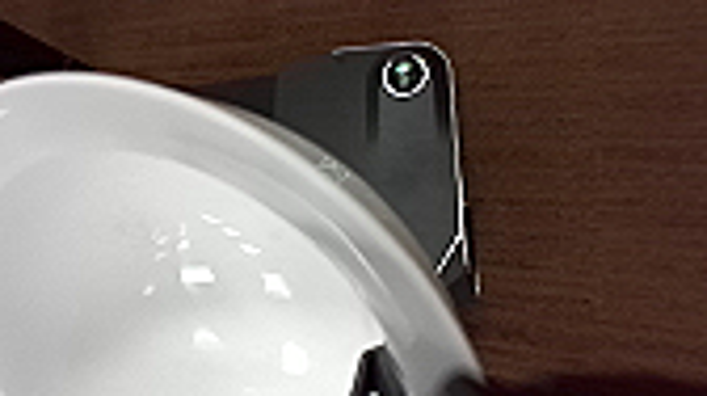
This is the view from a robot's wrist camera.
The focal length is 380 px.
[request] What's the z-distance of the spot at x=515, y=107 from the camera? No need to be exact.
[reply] 52 cm
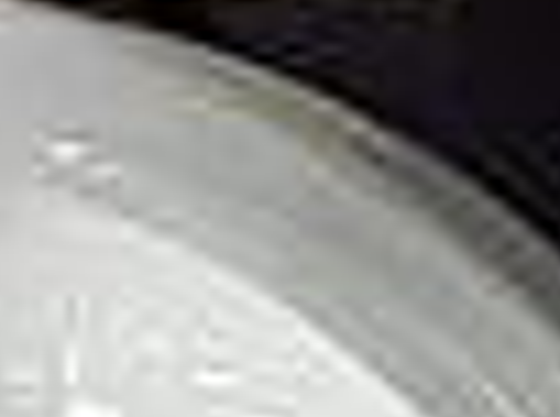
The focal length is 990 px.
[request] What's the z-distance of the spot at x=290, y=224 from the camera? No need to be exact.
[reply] 12 cm
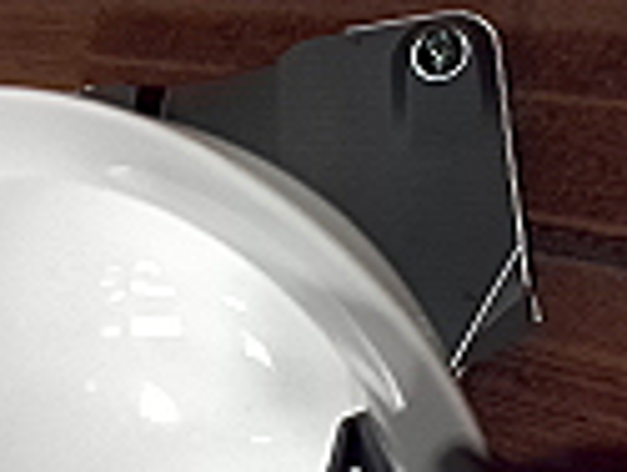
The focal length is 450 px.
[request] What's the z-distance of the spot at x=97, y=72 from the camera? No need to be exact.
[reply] 86 cm
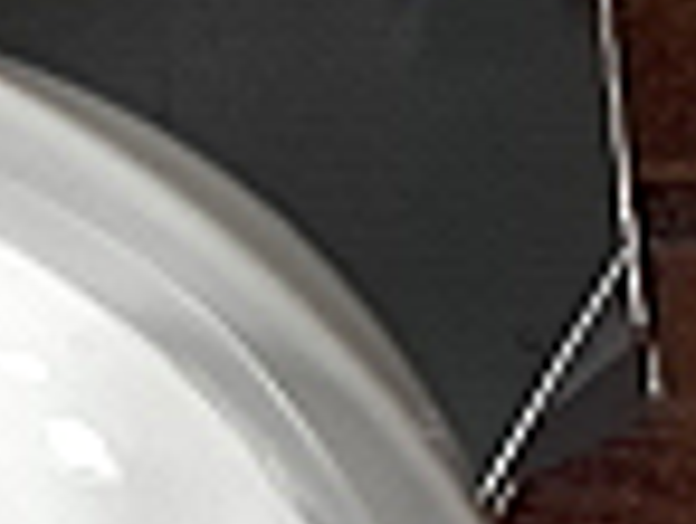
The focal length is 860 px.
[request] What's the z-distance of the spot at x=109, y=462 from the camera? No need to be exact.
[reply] 14 cm
